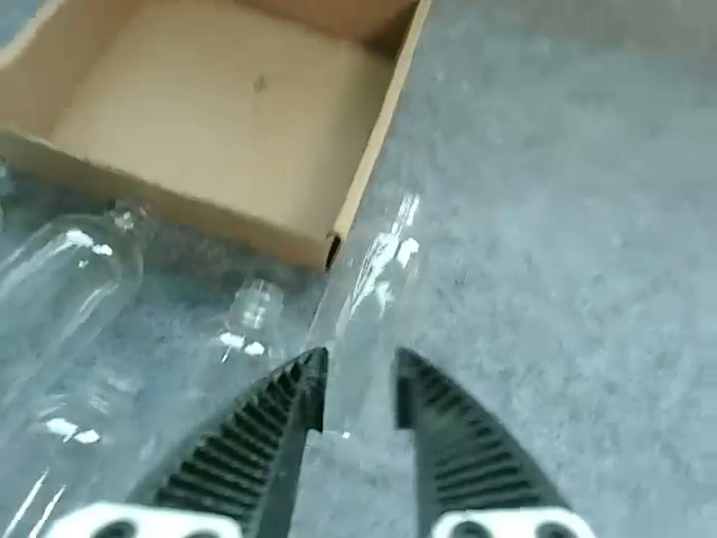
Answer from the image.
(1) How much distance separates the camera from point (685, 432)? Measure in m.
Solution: 0.231 metres.
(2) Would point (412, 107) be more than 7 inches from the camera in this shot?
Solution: Yes.
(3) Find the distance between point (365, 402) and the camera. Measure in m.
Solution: 0.209 metres.
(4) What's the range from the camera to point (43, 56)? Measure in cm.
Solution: 21.4 centimetres.
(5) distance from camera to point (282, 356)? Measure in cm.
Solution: 21.0 centimetres.
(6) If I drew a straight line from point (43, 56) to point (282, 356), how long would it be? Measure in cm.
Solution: 16.3 centimetres.
